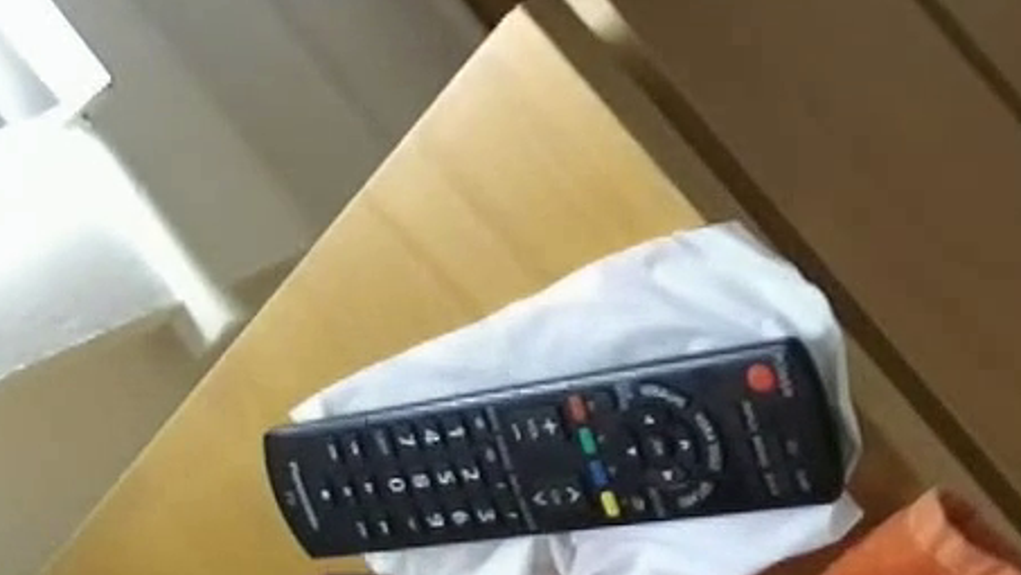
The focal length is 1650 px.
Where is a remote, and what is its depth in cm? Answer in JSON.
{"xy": [553, 447], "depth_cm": 51.4}
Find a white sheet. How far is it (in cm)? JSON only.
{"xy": [623, 316], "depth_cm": 49.7}
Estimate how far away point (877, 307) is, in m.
0.523
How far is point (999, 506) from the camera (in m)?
0.521
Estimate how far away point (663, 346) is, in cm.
48.7
